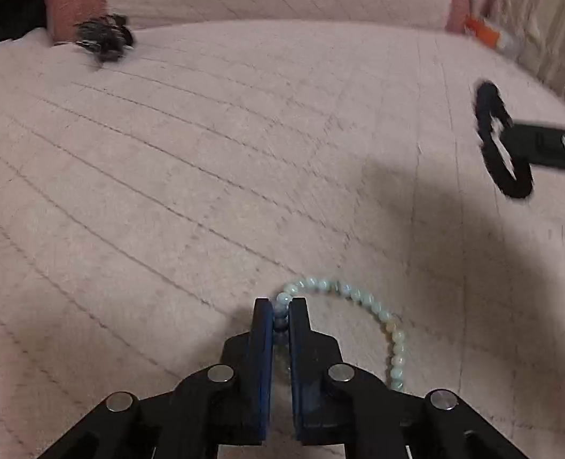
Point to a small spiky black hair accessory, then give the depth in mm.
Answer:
(104,36), 246 mm

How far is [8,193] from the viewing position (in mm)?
151

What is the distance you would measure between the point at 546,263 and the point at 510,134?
0.107 m

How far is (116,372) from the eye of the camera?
0.108 metres

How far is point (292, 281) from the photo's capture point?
0.479ft

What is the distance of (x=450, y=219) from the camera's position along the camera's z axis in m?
0.186

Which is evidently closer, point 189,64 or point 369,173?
point 369,173

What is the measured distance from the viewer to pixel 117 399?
6.5 centimetres

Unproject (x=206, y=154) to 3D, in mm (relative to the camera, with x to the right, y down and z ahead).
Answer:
(-45, -45, 190)

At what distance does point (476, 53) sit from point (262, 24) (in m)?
0.392

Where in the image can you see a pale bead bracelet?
[368,303]

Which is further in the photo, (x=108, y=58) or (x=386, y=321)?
(x=108, y=58)

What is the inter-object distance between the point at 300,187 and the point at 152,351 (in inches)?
4.59

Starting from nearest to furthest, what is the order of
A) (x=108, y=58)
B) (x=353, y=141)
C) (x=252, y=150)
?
(x=252, y=150) < (x=353, y=141) < (x=108, y=58)

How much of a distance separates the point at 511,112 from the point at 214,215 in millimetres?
377

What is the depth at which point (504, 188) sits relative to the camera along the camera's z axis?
0.123 m

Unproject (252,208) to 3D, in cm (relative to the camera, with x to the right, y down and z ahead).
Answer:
(-1.5, -1.1, 16.9)

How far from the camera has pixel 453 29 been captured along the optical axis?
0.528 metres

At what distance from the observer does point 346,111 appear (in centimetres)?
24.3
